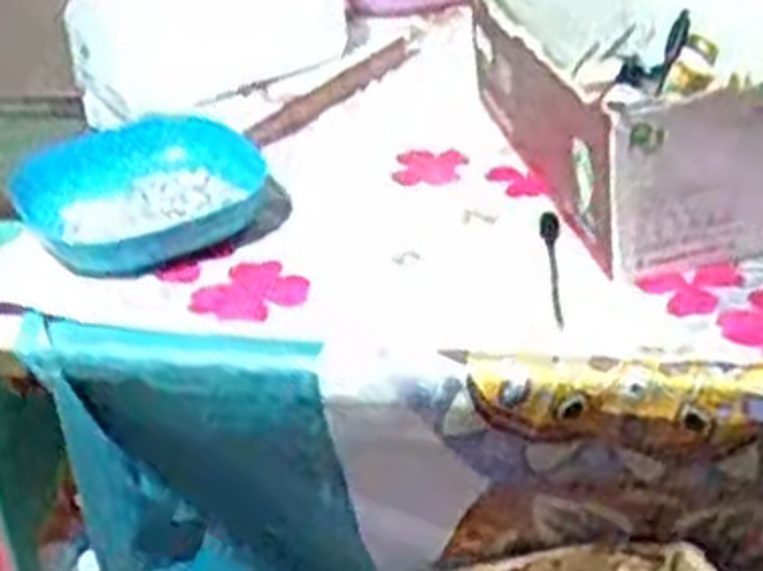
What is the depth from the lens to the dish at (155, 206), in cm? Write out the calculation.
Edges: (28, 233), (262, 154)
Physical size parallel to the image plane ≈ 14.4 cm
Apparent size = sqrt((262 - 28)^2 + (233 - 154)^2) = 247 px
Focal length ≈ 1450 px
Depth = focal length * physical size / apparent size = 1450 * 14.4 / 247 = 84.5 cm
